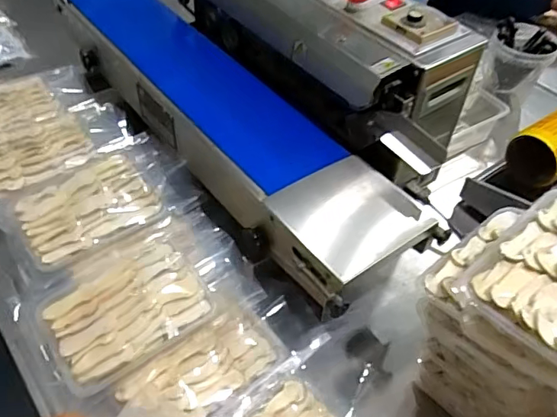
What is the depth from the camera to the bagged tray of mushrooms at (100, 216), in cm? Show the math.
Edge pixels: (26, 247), (163, 182)
True size across the line of sight ≈ 21.2 cm
Size in the image = √((163 − 26)² + (247 − 182)²) = 152 px
Focal length ≈ 500 px
Distance = focal length × true size ÷ size in the image = 500 × 21.2 ÷ 152 = 69.7 cm
